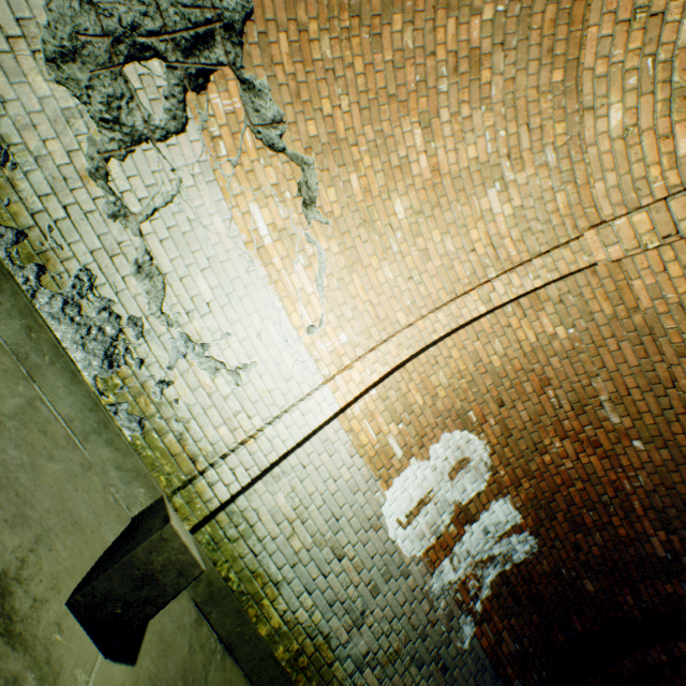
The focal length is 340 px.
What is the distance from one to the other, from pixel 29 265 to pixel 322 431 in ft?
8.47

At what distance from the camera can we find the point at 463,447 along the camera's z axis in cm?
410

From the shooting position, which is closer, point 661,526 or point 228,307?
point 228,307

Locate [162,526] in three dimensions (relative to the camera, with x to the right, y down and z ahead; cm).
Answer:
(-100, 102, 191)

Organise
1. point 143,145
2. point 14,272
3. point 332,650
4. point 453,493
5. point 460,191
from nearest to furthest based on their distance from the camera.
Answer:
point 14,272, point 143,145, point 332,650, point 460,191, point 453,493

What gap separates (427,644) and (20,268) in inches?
192

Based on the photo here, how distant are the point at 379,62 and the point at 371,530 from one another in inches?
177

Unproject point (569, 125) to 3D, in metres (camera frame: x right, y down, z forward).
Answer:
(2.03, -1.94, 3.07)

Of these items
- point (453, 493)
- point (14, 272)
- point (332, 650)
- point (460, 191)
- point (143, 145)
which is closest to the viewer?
point (14, 272)

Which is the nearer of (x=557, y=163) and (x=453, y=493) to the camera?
(x=557, y=163)

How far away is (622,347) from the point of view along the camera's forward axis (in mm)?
3594

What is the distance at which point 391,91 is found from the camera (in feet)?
10.8

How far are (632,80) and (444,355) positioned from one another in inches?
109

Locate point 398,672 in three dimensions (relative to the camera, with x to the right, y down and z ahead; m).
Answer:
(0.54, 3.23, 3.36)

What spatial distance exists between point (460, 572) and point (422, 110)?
4970 mm

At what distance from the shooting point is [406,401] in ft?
12.8

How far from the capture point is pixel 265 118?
119 inches

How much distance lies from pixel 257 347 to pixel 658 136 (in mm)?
3668

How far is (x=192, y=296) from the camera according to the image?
2871mm

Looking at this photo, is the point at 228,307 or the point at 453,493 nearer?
the point at 228,307

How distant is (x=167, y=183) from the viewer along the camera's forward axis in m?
2.69

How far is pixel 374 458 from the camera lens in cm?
364

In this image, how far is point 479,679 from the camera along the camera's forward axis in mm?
3818
